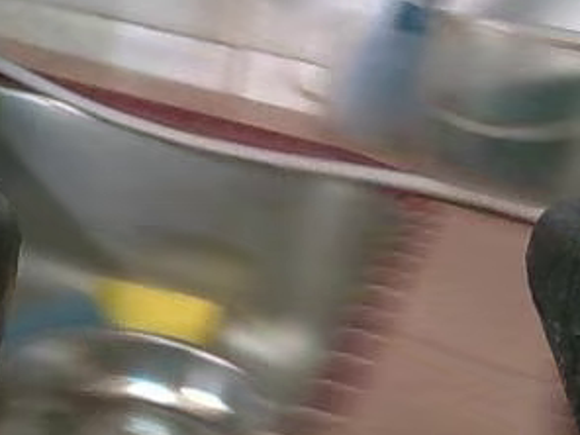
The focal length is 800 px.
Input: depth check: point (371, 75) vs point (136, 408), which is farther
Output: Point (371, 75).
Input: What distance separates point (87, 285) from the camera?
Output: Roughly 54 centimeters.
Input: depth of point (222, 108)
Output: Roughly 54 centimeters.
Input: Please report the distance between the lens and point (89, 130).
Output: Roughly 51 centimeters.
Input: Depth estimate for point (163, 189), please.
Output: Roughly 50 centimeters.
